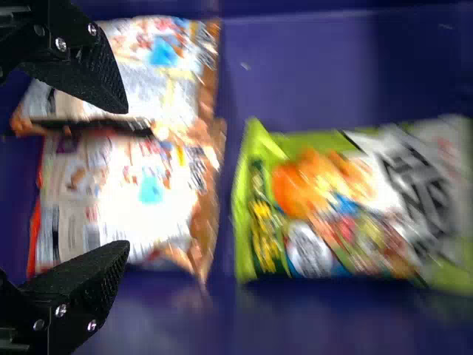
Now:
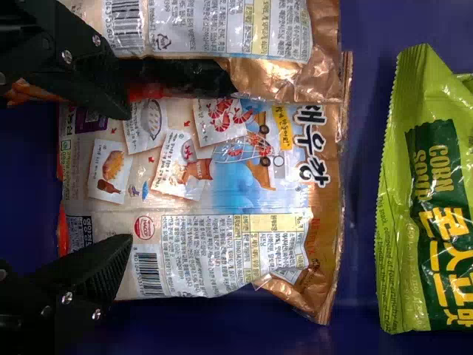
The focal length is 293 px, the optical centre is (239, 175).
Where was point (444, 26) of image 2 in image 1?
[277, 109]
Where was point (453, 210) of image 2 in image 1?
[262, 204]
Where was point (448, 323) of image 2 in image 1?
[264, 271]
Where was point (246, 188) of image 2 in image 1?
[157, 190]
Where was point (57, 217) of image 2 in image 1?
[32, 211]
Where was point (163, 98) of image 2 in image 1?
[113, 136]
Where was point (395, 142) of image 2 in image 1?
[244, 169]
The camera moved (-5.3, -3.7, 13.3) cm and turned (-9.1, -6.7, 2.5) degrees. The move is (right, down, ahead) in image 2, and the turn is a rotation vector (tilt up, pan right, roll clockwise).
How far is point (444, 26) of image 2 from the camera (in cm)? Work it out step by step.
Same point in image 1: (277, 109)
Lens distortion: small
With the camera's turn undone = (277, 109) rotated by (9.1, 6.7, -2.5) degrees = (311, 53)
Shift in x = 311 - 444 = -133 px
Pixels from centre = 311 - 239 = 72 px
Depth = (focal length * move right - pixels from centre * move ahead) / shift = (293 * (-5.3) - 72 * 13.3) / (-133) = (-1552.9 - 957.6) / (-133) = -2510.5 / (-133) = 18.9 cm
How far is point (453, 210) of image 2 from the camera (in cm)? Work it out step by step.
Same point in image 1: (262, 204)
Lens distortion: small
With the camera's turn undone = (262, 204) rotated by (9.1, 6.7, -2.5) degrees = (297, 156)
Shift in x = 297 - 453 = -156 px
Pixels from centre = 297 - 239 = 58 px
Depth = (focal length * move right - pixels from centre * move ahead) / shift = (293 * (-5.3) - 58 * 13.3) / (-156) = (-1552.9 - 771.4) / (-156) = -2324.3 / (-156) = 14.9 cm
